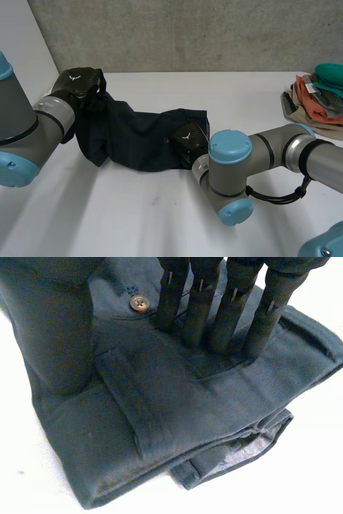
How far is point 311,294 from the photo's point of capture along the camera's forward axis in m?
0.524

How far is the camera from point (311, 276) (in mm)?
523

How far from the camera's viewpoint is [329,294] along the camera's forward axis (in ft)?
1.651

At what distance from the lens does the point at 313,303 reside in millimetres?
522

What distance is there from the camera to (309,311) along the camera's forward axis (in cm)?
52.6
